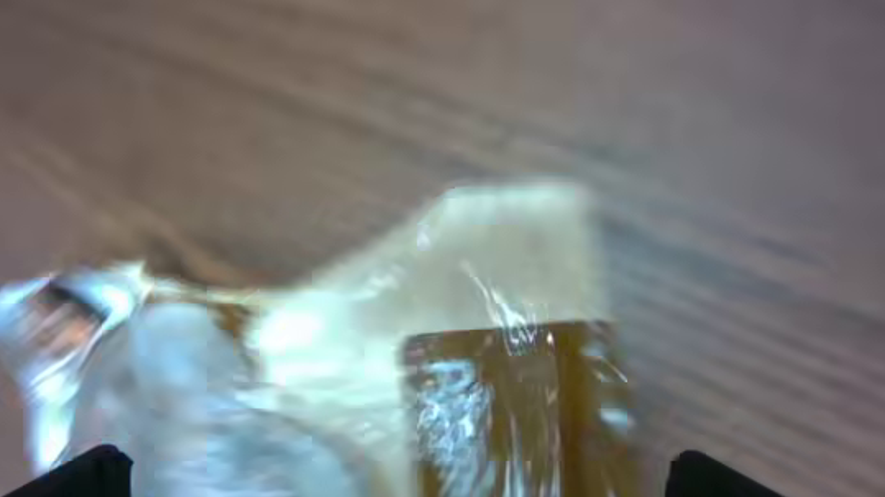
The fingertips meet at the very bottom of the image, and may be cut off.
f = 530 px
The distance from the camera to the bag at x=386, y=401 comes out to 21 cm.
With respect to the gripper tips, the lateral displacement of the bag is 1 cm to the left.
